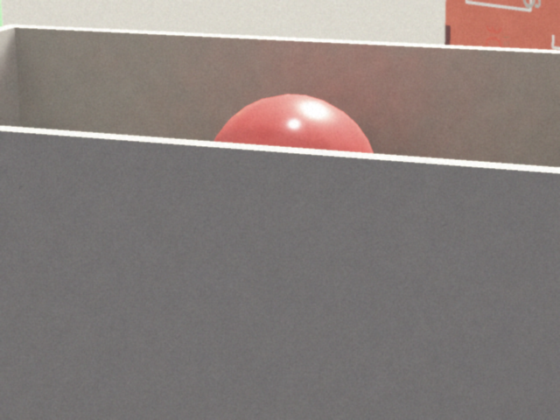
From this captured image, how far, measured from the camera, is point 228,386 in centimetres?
43.1

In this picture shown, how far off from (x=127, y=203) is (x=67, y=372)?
62 millimetres

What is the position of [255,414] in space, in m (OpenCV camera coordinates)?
(-0.007, 0.062, 0.430)

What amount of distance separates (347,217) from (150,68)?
248 millimetres

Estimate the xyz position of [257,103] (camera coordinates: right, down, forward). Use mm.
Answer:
(-8, -40, 538)

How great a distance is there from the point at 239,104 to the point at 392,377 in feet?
0.767

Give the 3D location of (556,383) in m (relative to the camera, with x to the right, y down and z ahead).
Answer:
(0.077, 0.048, 0.393)

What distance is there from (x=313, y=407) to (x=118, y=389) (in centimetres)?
6.5

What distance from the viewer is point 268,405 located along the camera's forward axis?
0.428 m

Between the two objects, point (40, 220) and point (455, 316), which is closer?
point (455, 316)

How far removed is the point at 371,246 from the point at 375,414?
5.1cm

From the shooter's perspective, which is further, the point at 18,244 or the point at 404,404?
the point at 18,244

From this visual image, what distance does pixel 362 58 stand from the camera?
0.594 m

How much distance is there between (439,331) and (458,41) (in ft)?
1.391

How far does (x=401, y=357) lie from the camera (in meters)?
0.408

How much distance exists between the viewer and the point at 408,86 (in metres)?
0.590

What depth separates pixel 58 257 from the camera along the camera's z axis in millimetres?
440

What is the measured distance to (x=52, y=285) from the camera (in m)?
0.444

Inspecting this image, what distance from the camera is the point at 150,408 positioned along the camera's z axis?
0.443 meters

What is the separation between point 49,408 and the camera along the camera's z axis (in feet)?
1.497

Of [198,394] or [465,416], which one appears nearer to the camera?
[465,416]
